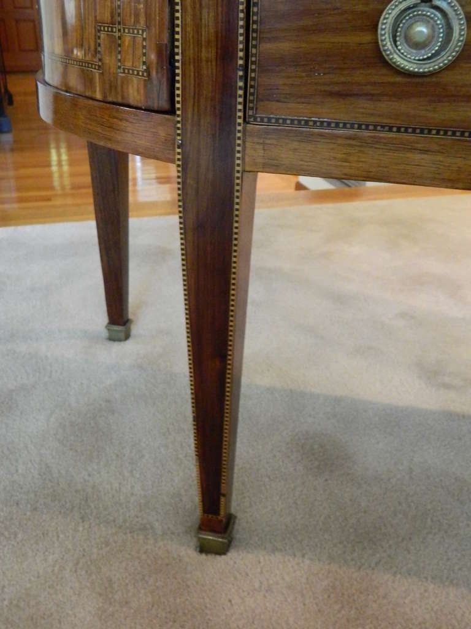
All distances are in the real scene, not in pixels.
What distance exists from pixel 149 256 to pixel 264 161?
1.00 meters

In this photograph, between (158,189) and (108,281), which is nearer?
(108,281)

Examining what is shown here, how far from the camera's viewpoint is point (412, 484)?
2.56 feet

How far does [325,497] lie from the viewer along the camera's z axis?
753mm

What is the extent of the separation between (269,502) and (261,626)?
0.17 metres

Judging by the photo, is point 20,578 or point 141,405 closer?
point 20,578

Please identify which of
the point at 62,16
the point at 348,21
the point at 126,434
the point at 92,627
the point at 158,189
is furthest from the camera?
the point at 158,189

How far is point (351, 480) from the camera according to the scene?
784 mm

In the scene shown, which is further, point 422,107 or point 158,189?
point 158,189

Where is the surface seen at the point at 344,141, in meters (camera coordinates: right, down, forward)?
(0.08, -0.13, 0.43)

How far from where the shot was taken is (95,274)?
52.6 inches

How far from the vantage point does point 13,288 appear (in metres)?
1.26

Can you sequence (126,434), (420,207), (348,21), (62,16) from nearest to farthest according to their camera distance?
(348,21) → (62,16) → (126,434) → (420,207)

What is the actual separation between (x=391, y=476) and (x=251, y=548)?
0.75 ft

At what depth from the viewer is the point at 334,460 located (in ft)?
2.68

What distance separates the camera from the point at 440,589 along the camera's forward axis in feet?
2.09

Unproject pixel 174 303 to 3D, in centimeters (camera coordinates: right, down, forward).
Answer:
(-13, -2, 122)

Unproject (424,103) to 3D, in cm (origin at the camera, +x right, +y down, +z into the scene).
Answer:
(13, -14, 40)

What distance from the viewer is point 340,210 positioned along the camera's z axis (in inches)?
70.1

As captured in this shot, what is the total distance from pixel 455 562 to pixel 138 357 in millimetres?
596

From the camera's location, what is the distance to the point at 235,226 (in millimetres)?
488

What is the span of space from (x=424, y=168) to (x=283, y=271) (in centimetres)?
94

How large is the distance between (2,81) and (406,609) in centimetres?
358
